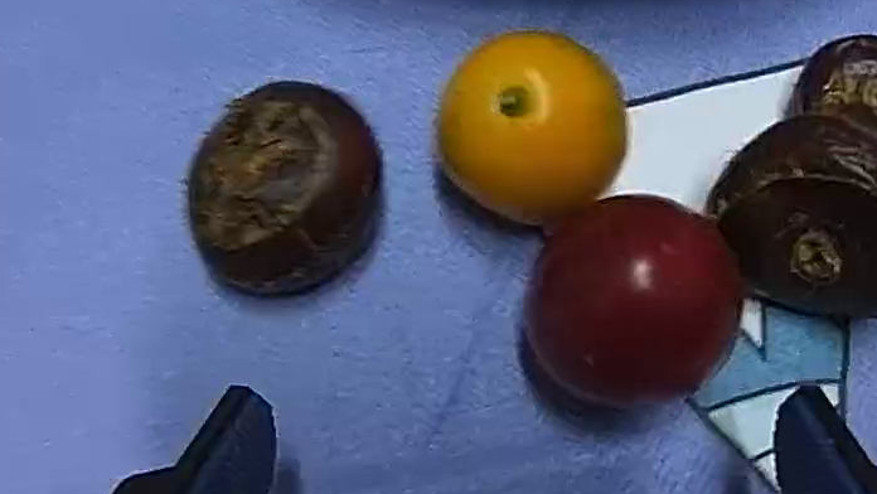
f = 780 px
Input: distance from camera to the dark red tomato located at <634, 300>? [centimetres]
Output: roughly 11.9 cm
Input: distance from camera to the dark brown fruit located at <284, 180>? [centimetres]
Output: roughly 13.7 cm
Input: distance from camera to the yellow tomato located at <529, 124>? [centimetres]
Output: roughly 12.9 cm
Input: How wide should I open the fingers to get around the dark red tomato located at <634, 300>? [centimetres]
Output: roughly 3.5 cm
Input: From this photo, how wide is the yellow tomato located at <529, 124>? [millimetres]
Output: roughly 34 mm
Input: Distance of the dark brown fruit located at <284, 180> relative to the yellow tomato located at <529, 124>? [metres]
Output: roughly 0.046 m
